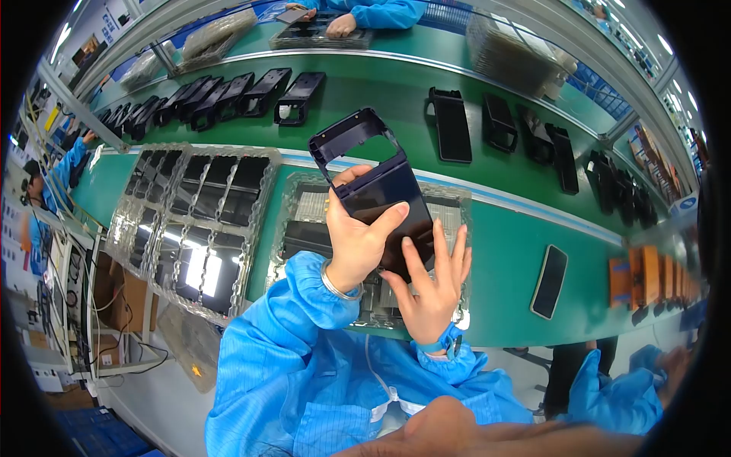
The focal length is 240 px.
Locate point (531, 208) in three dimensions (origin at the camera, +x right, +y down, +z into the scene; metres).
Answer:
(0.388, -0.038, 0.419)

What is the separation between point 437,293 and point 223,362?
0.310m

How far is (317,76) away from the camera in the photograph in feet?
1.846

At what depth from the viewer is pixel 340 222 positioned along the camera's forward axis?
23.9 centimetres

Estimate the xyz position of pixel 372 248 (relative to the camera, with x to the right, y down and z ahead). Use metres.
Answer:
(0.014, 0.022, 0.230)

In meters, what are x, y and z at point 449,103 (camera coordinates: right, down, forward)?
(0.221, -0.297, 0.485)

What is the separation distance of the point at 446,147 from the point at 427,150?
43 mm

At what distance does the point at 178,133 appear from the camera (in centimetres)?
56.2

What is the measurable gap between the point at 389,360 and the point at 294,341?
20.3 cm

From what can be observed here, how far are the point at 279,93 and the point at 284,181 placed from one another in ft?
1.005

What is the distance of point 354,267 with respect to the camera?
0.781 ft

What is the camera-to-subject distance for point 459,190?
1.465 feet

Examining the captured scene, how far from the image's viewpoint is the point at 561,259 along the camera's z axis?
39.1 centimetres

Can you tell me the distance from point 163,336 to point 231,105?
3.109 ft

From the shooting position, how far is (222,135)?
0.543 m

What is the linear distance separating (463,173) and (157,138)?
98.2 cm

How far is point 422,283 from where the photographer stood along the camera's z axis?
9.54 inches

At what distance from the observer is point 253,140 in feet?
1.730
